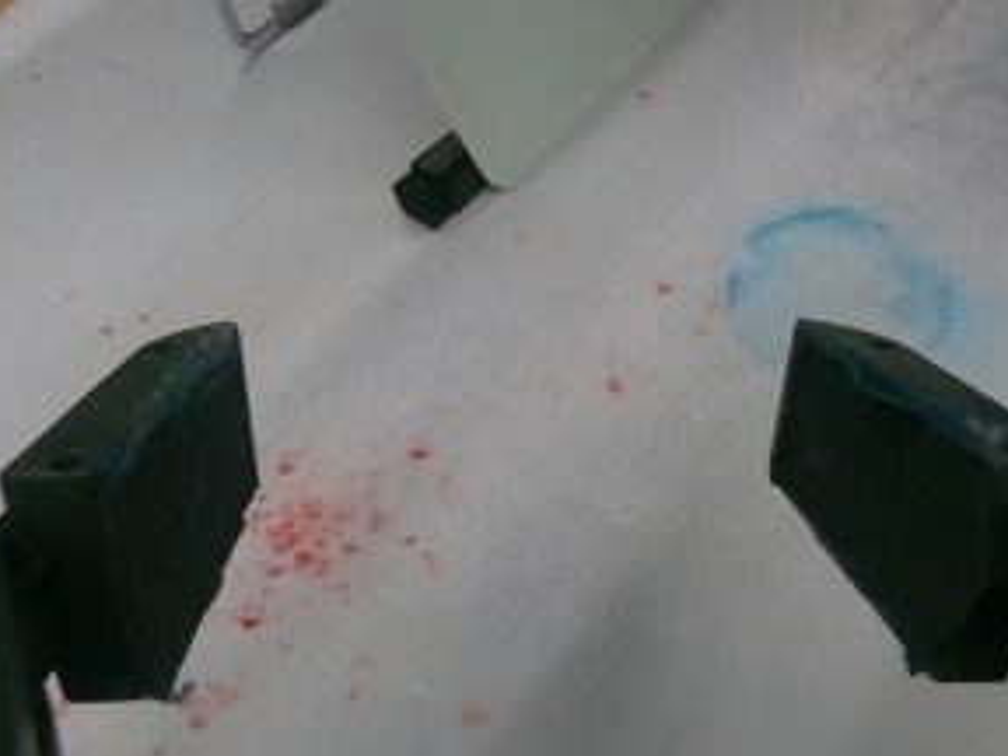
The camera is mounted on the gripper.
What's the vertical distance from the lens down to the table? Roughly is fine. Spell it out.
fourteen centimetres

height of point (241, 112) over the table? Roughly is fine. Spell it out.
zero centimetres

